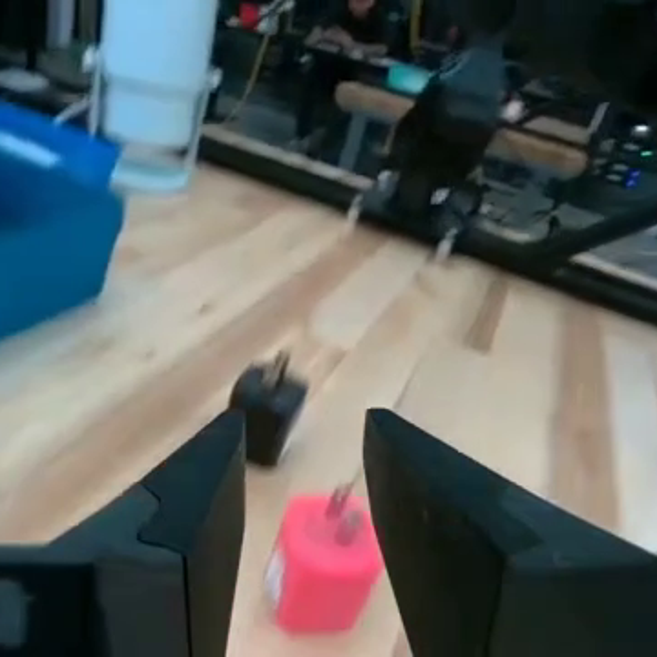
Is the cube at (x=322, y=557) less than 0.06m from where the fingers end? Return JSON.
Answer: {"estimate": false}
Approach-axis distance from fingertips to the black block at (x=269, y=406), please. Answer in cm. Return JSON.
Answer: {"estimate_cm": 16.6}
